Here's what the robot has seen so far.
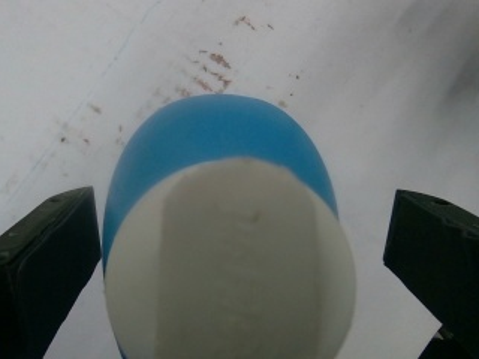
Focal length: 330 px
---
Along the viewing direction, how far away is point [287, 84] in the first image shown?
About 0.231 meters.
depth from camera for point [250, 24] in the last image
About 0.229 meters.
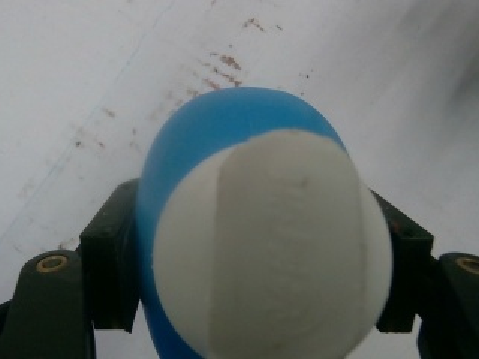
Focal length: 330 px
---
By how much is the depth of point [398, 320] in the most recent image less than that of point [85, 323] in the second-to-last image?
0.134 meters.
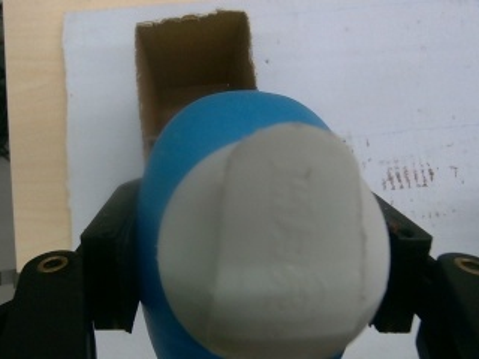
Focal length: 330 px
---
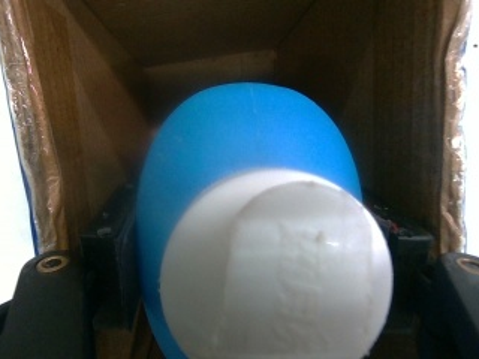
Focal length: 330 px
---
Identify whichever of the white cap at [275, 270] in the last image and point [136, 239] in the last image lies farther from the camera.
Point [136, 239] in the last image.
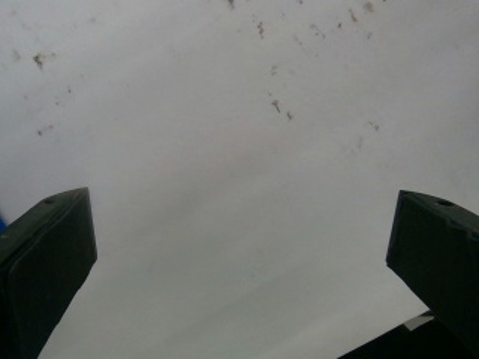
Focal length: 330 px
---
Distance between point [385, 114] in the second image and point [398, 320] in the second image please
About 0.190 meters.
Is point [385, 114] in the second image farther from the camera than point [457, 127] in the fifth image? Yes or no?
Yes.
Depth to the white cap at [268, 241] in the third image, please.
About 0.056 meters.
